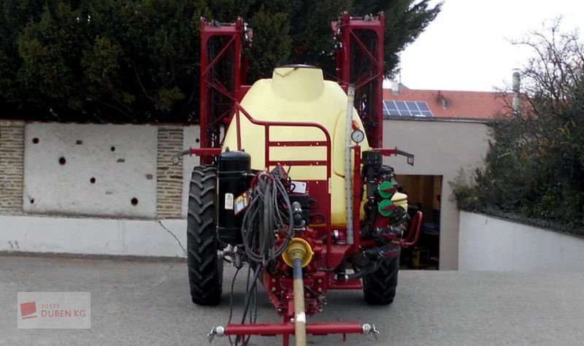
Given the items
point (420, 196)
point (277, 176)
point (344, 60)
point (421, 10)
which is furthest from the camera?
point (420, 196)

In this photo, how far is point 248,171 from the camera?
5020mm

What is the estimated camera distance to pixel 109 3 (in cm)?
891

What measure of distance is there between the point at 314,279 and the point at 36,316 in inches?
111

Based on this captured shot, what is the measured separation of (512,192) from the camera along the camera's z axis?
14.2 meters

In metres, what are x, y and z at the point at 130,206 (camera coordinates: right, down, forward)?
(-2.42, 0.51, 9.98)

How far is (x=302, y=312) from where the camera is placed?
4262 millimetres

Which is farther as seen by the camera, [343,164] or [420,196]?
[420,196]

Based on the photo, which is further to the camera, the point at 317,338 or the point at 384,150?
the point at 384,150

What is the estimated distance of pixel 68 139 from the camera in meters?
10.0

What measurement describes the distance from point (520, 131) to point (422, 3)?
344 centimetres

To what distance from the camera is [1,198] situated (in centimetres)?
991

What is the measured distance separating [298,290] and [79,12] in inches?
239

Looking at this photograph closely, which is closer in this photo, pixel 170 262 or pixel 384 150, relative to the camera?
pixel 384 150

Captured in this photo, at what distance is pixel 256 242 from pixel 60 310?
260 cm

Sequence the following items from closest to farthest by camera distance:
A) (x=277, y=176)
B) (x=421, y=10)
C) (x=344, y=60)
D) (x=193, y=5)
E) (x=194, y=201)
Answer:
1. (x=277, y=176)
2. (x=194, y=201)
3. (x=344, y=60)
4. (x=193, y=5)
5. (x=421, y=10)

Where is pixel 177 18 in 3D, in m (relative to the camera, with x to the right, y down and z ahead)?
(-1.55, -2.08, 9.00)

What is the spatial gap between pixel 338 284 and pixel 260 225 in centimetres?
103

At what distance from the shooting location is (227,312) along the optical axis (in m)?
6.36

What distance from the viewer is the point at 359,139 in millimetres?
5426

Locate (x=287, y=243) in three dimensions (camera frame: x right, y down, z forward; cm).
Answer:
(-3, 49, 465)

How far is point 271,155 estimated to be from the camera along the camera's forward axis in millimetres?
5504

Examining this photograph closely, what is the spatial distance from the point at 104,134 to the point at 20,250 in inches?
82.2
